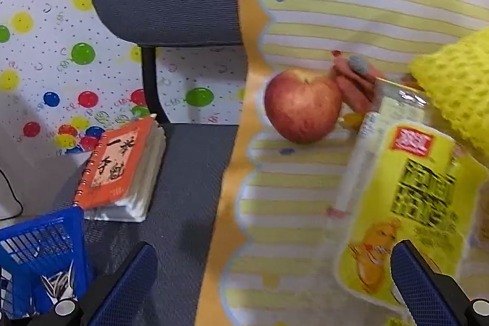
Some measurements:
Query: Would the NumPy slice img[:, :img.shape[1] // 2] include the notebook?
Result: yes
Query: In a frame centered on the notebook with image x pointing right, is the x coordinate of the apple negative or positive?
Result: positive
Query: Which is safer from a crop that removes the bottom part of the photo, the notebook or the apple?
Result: the apple
